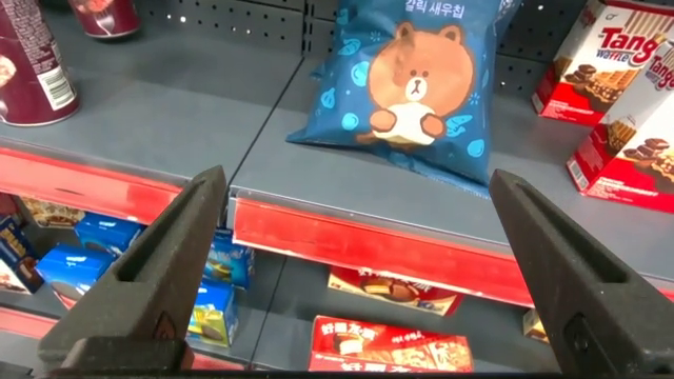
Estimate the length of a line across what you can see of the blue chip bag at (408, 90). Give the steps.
Real size ≈ 14.8 cm
Edges: (321, 84), (489, 97)
Size in pixels = √((489 − 321)² + (97 − 84)²) = 169 px
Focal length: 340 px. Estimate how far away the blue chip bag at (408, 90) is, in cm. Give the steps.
Distance = focal length × real size / size in pixels = 340 × 14.8 / 169 = 29.8 cm
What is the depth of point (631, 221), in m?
0.326
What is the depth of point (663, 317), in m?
0.068
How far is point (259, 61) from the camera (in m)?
0.471
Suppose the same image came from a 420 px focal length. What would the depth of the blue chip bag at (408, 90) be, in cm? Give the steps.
Distance = focal length × real size / size in pixels = 420 × 14.8 / 169 = 36.8 cm
